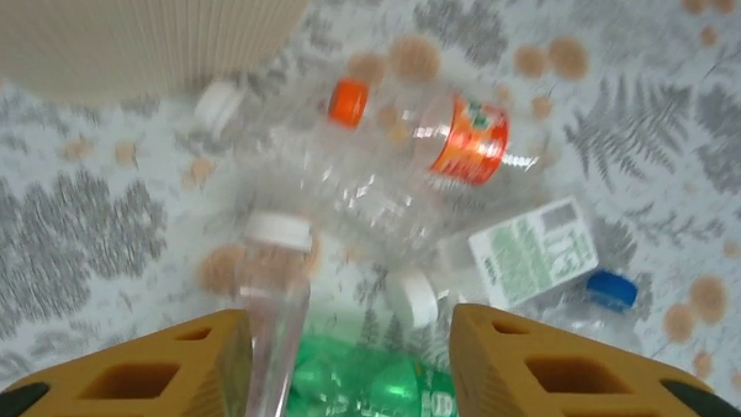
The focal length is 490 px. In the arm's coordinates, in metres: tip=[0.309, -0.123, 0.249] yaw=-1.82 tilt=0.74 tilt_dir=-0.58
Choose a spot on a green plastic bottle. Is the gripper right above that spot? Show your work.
Green plastic bottle: at (353, 395)
Spot straight below the gripper: (250, 291)
Offset right in the image ≈ 0.056 m
Offset up in the image ≈ -0.056 m
Image right, in the arm's axes = (cos(yaw), sin(yaw)) = (cos(-1.82), sin(-1.82)) = (-0.247, -0.969)
Image up, in the arm's axes = (-sin(yaw), cos(yaw)) = (0.969, -0.247)
Move = offset right · image right + offset up · image up = 0.056 · (-0.247, -0.969) + (-0.056) · (0.969, -0.247) = (-0.068, -0.040) m
Goal = tip + move = (0.309, -0.123) + (-0.068, -0.040) = (0.241, -0.163) m
Distance to move = √((-0.068)² + (-0.040)²) = 0.079 m
Lined up (within 0.02 m)? 0.079 ≥ 0.02, so no
